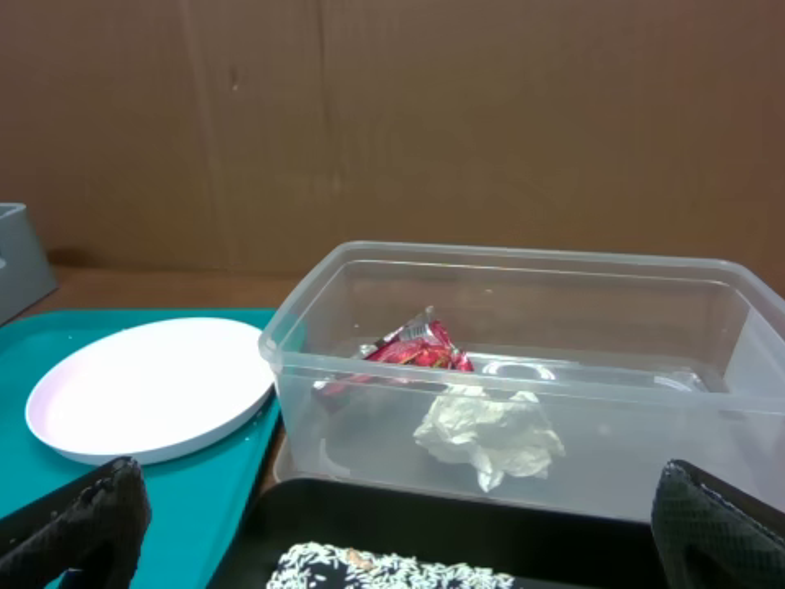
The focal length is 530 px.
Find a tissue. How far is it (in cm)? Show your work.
Location: (491, 434)
Opposite edges: (442, 396), (547, 469)
Span in the image = √((547 − 442)² + (469 − 396)²) = 128 px
Actual span ≈ 7.4 cm
Distance from the camera = focal length × actual span ÷ span in the image = 530 × 7.4 ÷ 128 = 30.6 cm
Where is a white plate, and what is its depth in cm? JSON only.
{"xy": [164, 385], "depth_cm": 43.3}
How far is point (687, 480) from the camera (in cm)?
8.4
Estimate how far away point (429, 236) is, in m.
0.61
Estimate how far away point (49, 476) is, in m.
0.35
